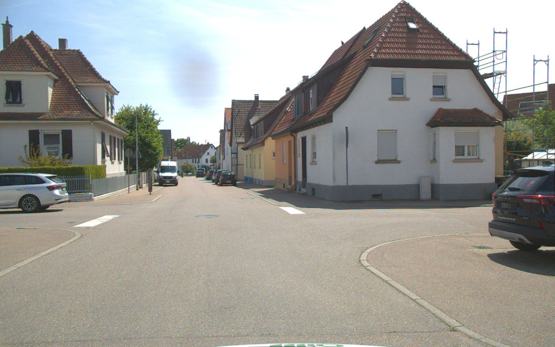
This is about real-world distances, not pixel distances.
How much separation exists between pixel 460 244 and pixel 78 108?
25.0 m

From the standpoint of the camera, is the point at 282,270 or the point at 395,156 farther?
the point at 395,156

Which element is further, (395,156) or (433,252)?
(395,156)

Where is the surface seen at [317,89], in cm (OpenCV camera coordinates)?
(196, -430, 2601)

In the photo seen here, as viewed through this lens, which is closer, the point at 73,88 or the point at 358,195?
the point at 358,195

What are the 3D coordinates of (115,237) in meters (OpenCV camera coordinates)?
(-3.73, 1.43, 10.45)

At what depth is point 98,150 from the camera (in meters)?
28.3

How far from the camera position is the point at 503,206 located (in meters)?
8.67

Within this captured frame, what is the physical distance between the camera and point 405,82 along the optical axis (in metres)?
22.1

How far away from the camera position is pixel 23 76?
27257 mm

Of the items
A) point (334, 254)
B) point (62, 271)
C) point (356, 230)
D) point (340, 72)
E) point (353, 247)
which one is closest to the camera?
point (62, 271)

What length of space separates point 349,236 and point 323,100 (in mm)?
15724

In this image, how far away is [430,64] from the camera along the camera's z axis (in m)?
22.1

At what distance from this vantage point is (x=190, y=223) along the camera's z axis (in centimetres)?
1327

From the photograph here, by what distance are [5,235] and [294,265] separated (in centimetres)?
700

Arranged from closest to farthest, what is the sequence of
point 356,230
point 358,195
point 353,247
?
1. point 353,247
2. point 356,230
3. point 358,195

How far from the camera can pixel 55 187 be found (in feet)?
57.5

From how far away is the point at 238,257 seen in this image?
8.32m

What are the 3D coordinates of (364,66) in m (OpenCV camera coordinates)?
(3.82, -4.58, 21.61)

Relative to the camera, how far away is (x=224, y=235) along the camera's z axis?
35.9 ft

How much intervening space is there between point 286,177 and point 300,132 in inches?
183

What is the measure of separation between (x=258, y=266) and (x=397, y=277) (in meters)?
2.17

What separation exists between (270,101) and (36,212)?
53639 millimetres
